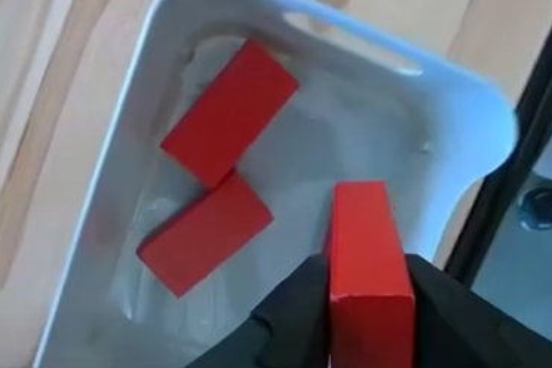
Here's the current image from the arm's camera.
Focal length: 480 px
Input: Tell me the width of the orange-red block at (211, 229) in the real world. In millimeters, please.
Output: 31
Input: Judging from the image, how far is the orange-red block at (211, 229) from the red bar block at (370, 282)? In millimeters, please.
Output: 155
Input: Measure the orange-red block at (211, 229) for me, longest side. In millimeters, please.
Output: 61
